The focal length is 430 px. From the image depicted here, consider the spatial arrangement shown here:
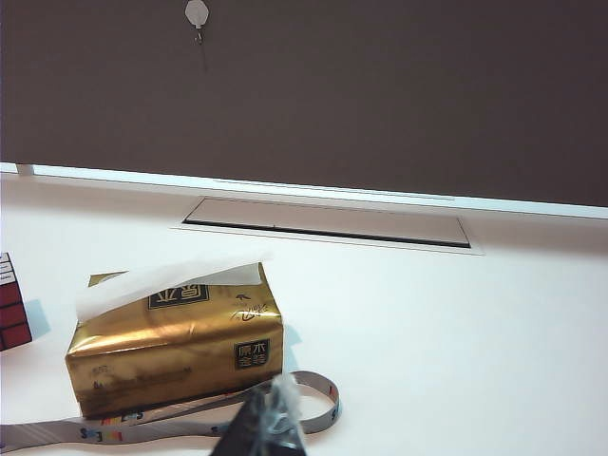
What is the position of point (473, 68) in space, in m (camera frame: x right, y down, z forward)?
(0.212, -0.204, 0.561)

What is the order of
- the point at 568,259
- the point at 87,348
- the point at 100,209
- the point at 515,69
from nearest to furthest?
the point at 87,348 → the point at 568,259 → the point at 515,69 → the point at 100,209

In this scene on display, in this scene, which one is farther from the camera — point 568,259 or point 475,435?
point 568,259

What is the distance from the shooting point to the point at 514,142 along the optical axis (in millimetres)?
598

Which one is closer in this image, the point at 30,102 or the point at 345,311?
the point at 345,311

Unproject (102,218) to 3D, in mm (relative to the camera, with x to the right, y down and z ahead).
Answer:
(-274, -11, 573)

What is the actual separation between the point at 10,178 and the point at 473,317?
712 mm

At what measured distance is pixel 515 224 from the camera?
61.1 centimetres

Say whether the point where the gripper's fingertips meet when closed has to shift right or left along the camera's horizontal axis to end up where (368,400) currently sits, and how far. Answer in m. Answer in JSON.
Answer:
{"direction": "right", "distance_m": 0.051}

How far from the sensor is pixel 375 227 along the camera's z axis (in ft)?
1.920

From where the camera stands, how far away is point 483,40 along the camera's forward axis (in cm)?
54.5

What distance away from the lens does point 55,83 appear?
0.630 meters

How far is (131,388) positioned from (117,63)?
493 millimetres

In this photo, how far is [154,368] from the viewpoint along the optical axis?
27.7 cm

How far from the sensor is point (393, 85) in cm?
58.0

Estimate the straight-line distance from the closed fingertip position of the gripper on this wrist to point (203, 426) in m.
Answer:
0.214

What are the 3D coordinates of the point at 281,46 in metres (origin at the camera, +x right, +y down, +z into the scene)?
(-0.037, -0.239, 0.574)

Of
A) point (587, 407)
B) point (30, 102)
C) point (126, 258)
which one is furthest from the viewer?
point (30, 102)

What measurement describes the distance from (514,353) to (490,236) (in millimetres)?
241

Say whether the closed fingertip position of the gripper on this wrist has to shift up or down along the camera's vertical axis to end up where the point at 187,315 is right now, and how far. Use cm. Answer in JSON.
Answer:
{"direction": "down", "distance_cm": 2.3}

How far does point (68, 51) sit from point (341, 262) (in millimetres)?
484

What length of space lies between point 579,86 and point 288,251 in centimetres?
42.9

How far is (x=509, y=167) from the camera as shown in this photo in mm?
613

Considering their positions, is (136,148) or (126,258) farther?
(136,148)

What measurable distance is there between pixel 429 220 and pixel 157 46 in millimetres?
447

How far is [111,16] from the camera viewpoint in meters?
0.581

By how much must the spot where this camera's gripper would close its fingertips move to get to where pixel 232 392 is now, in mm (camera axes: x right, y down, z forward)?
(-45, 80, 209)
